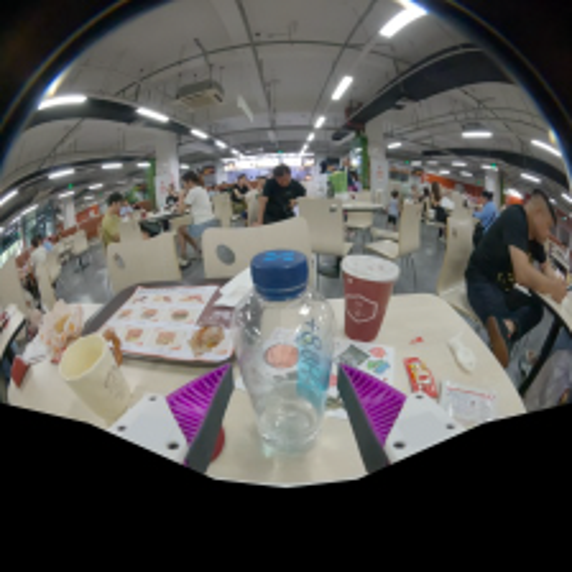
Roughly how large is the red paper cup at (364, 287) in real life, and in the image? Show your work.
Physical size ≈ 14.1 cm
Edges: (347, 338), (375, 255)
Size in pixels = √((375 − 347)² + (338 − 255)²) = 88 px
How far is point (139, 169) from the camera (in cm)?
546.0
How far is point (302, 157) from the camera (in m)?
6.708
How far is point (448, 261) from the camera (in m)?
0.946
